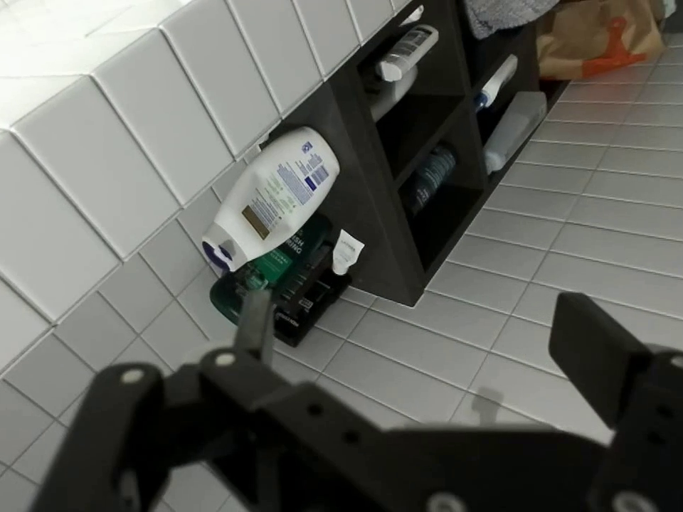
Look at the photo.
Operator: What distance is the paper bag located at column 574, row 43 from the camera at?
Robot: 110.3 centimeters
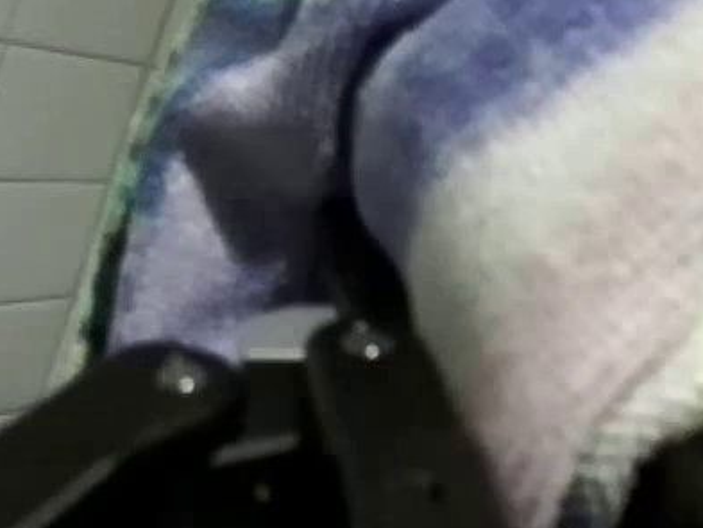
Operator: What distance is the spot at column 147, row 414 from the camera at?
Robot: 11.4 centimeters
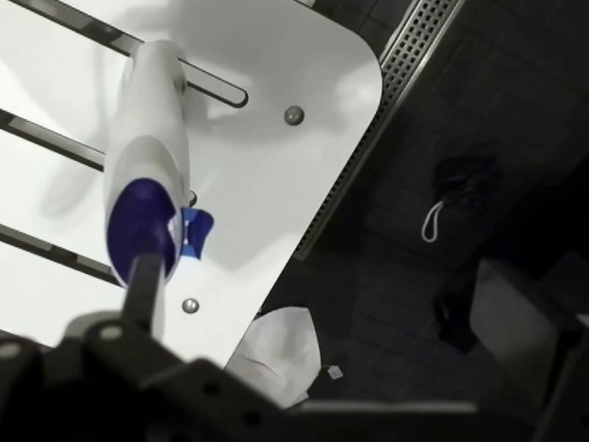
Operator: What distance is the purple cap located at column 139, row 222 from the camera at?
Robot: 21.2 centimeters
